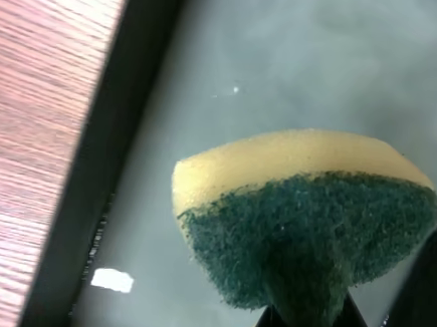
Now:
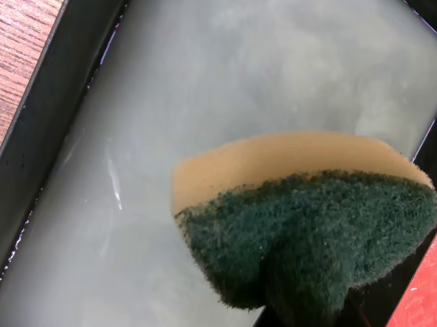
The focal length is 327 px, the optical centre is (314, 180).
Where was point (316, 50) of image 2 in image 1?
[349, 49]
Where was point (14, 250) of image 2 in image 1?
[94, 249]
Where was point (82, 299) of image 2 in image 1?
[148, 294]
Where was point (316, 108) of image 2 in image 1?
[354, 108]
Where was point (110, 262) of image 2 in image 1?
[168, 261]
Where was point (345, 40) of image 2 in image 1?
[379, 35]
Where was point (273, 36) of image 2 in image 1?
[304, 41]
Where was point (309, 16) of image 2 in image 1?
[340, 16]
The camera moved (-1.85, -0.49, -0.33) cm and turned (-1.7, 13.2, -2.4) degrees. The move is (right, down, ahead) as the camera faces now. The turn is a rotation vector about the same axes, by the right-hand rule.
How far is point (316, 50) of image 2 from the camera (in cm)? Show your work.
Same point in image 1: (349, 49)
Lens distortion: small
Without the rotation = (349, 49) rotated by (1.7, -13.2, 2.4) degrees = (279, 38)
Shift in x = 279 - 316 = -37 px
Pixels from centre = 279 - 314 = -35 px
Depth = (focal length * move right - pixels from centre * move ahead) / shift = (327 * (-1.85) - (-35) * (-0.33)) / (-37) = (-604.95 - 11.55) / (-37) = -616.5 / (-37) = 16.7 cm
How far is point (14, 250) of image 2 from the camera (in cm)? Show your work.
Same point in image 1: (94, 249)
Lens distortion: small
Without the rotation = (94, 249) rotated by (1.7, -13.2, 2.4) degrees = (-40, 240)
Shift in x = -40 - 14 = -54 px
Pixels from centre = -40 - 314 = -354 px
Depth = (focal length * move right - pixels from centre * move ahead) / shift = (327 * (-1.85) - (-354) * (-0.33)) / (-54) = (-604.95 - 116.82) / (-54) = -721.77 / (-54) = 13.4 cm
